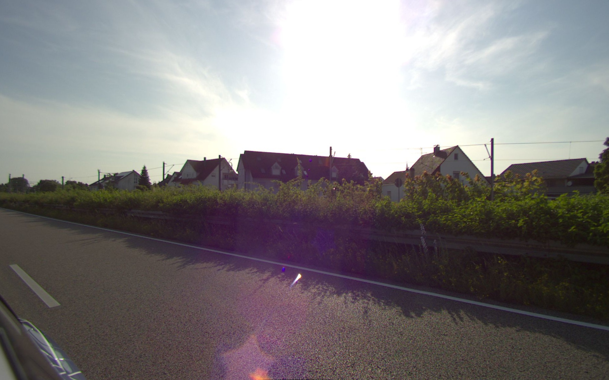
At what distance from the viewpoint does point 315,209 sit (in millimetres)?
7176

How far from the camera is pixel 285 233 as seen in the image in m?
8.06

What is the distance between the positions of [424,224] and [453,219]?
0.48 metres

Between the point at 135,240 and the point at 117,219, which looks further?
the point at 117,219

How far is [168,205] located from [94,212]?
28.9ft

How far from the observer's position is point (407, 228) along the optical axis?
5831mm

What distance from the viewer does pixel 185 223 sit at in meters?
10.9

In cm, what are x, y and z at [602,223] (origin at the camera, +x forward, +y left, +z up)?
(426, -408, -46)

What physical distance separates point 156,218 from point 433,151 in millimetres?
42981

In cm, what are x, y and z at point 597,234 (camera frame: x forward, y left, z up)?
(408, -384, -58)

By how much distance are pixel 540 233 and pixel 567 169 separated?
6789 cm

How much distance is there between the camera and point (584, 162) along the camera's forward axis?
187ft

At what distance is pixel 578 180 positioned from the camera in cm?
5569

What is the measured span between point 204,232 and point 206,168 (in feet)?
234

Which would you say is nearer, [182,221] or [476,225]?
[476,225]

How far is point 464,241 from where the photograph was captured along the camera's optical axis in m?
5.28

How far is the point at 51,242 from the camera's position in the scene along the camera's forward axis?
10.3 meters

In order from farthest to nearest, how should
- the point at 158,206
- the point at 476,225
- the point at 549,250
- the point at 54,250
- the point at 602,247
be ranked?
the point at 158,206 > the point at 54,250 > the point at 476,225 > the point at 549,250 > the point at 602,247

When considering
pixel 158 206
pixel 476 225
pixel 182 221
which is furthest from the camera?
pixel 158 206

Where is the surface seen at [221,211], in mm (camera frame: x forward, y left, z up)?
(9504, 2338, -645)

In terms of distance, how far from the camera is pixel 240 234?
30.1ft

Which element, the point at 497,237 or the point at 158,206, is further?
the point at 158,206

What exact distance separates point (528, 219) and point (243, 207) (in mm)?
6879
